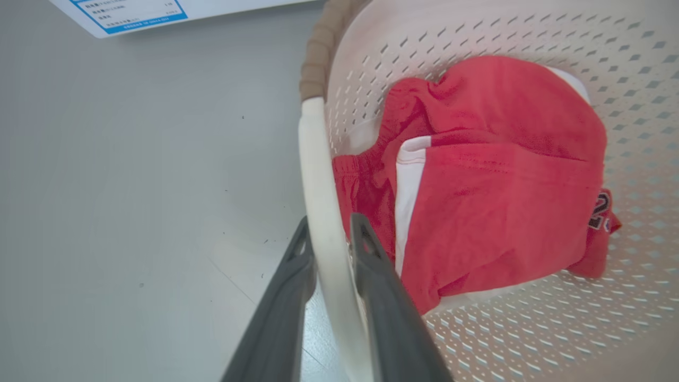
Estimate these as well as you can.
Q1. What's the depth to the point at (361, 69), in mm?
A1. 156

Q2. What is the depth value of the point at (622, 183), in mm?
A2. 215

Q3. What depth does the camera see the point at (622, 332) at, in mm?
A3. 170

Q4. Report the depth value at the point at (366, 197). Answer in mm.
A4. 204

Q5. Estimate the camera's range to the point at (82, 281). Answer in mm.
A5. 220

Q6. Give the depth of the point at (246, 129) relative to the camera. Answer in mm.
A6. 235

